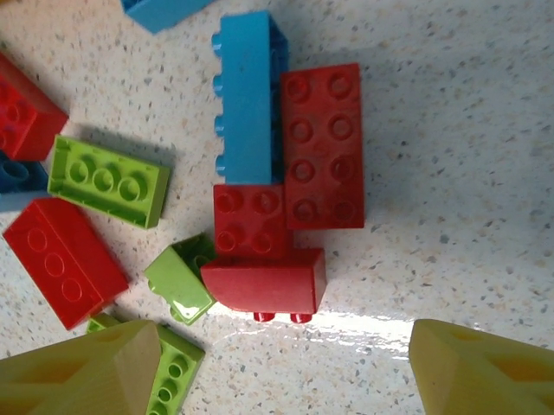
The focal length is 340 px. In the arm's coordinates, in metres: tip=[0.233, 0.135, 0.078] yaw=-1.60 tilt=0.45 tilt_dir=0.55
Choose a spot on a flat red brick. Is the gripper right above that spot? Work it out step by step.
Flat red brick: pixel (323, 147)
Going straight down, the gripper lands at: (308, 293)
Error right in the image ≈ 0.004 m
Error up in the image ≈ 0.056 m
Image right, in the arm's axes = (cos(yaw), sin(yaw)) = (cos(-1.60), sin(-1.60)) = (-0.029, -1.000)
Image up, in the arm's axes = (-sin(yaw), cos(yaw)) = (1.000, -0.029)
Move = error right × image right + error up × image up = 0.004 × (-0.029, -1.000) + 0.056 × (1.000, -0.029) = (0.056, -0.006) m
Goal = tip + move = (0.233, 0.135) + (0.056, -0.006) = (0.289, 0.129) m
Length of the move = √(0.056² + (-0.006)²) = 0.056 m
Lined up (within 0.02 m)? 0.056 ≥ 0.02, so no
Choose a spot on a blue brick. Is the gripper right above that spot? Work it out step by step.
Blue brick: pixel (248, 95)
Going straight down, the gripper lands at: (308, 293)
Error right in the image ≈ -0.022 m
Error up in the image ≈ 0.075 m
Image right, in the arm's axes = (cos(yaw), sin(yaw)) = (cos(-1.60), sin(-1.60)) = (-0.029, -1.000)
Image up, in the arm's axes = (-sin(yaw), cos(yaw)) = (1.000, -0.029)
Move = error right × image right + error up × image up = -0.022 × (-0.029, -1.000) + 0.075 × (1.000, -0.029) = (0.076, 0.020) m
Goal = tip + move = (0.233, 0.135) + (0.076, 0.020) = (0.309, 0.155) m
Length of the move = √(0.076² + 0.020²) = 0.079 m
Lined up (within 0.02 m)? 0.079 ≥ 0.02, so no
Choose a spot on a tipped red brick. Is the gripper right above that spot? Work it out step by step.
Tipped red brick: pixel (264, 281)
Going straight down, the gripper lands at: (308, 293)
Error right in the image ≈ -0.017 m
Error up in the image ≈ 0.005 m
Image right, in the arm's axes = (cos(yaw), sin(yaw)) = (cos(-1.60), sin(-1.60)) = (-0.029, -1.000)
Image up, in the arm's axes = (-sin(yaw), cos(yaw)) = (1.000, -0.029)
Move = error right × image right + error up × image up = -0.017 × (-0.029, -1.000) + 0.005 × (1.000, -0.029) = (0.005, 0.017) m
Goal = tip + move = (0.233, 0.135) + (0.005, 0.017) = (0.238, 0.152) m
Length of the move = √(0.005² + 0.017²) = 0.018 m
Lined up (within 0.02 m)? 0.018 < 0.02, so yes
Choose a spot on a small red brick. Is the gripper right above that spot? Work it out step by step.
Small red brick: pixel (251, 220)
Going straight down, the gripper lands at: (308, 293)
Error right in the image ≈ -0.026 m
Error up in the image ≈ 0.026 m
Image right, in the arm's axes = (cos(yaw), sin(yaw)) = (cos(-1.60), sin(-1.60)) = (-0.029, -1.000)
Image up, in the arm's axes = (-sin(yaw), cos(yaw)) = (1.000, -0.029)
Move = error right × image right + error up × image up = -0.026 × (-0.029, -1.000) + 0.026 × (1.000, -0.029) = (0.027, 0.025) m
Goal = tip + move = (0.233, 0.135) + (0.027, 0.025) = (0.260, 0.160) m
Length of the move = √(0.027² + 0.025²) = 0.037 m
Lined up (within 0.02 m)? 0.037 ≥ 0.02, so no
